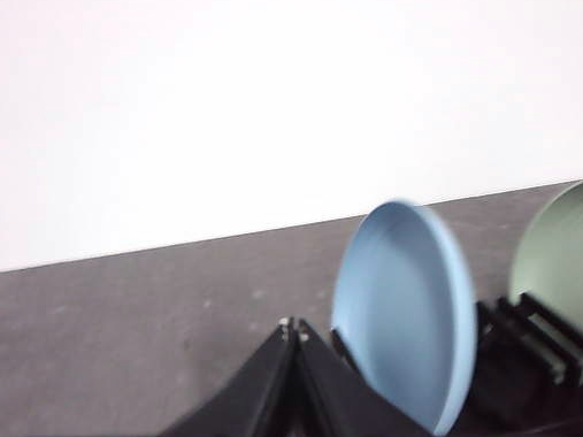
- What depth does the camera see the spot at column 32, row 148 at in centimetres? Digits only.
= 72.7
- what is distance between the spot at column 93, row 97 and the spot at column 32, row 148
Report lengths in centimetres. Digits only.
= 11.1
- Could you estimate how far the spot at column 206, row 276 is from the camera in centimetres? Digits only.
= 70.6
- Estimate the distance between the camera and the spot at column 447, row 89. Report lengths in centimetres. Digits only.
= 82.4
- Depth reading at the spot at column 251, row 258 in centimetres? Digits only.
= 74.7
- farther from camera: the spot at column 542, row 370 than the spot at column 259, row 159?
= No
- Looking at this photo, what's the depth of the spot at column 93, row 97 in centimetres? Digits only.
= 72.1
